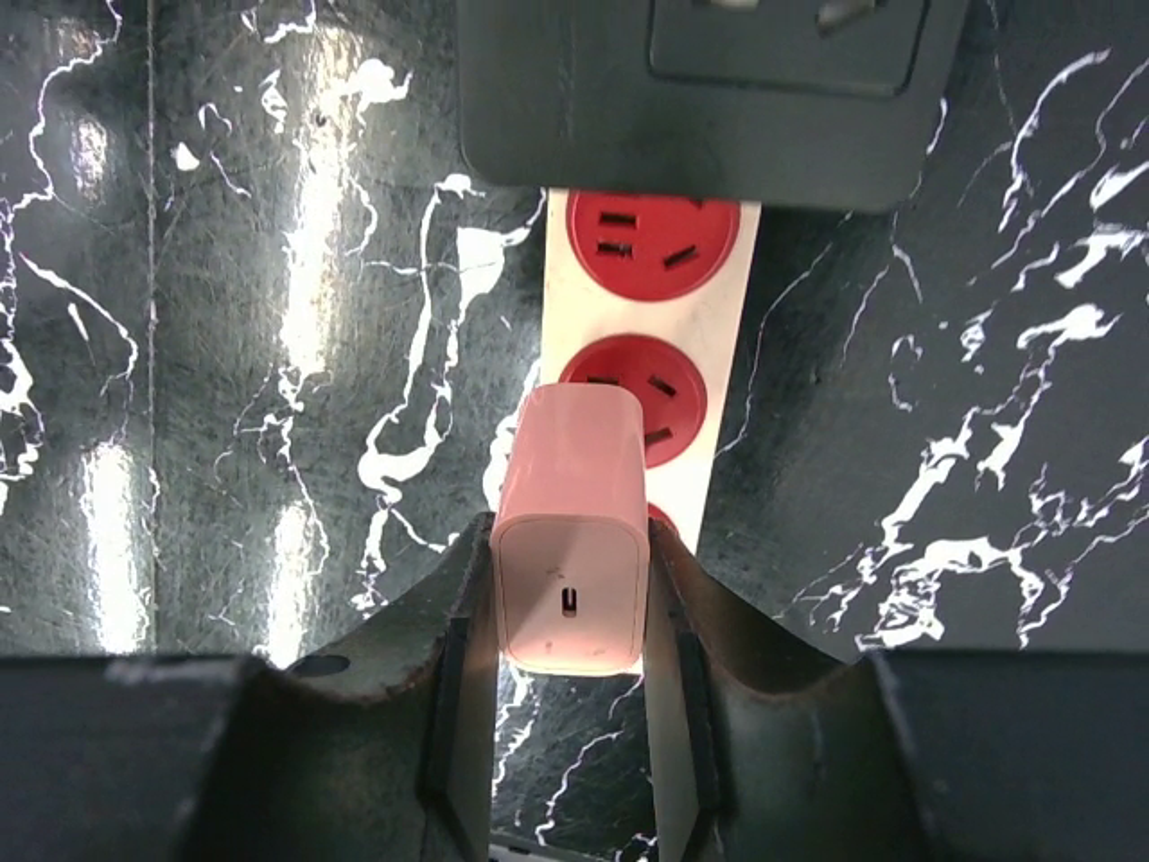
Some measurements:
camera frame is x right, y down, z forward. where is the socket strip, in cm?

(0.1, -2.9, 16.2)

how far is the pink plug from the camera along each axis (x right, y down, z forward)? give three numbers in cm.

(-0.2, 1.6, 11.6)

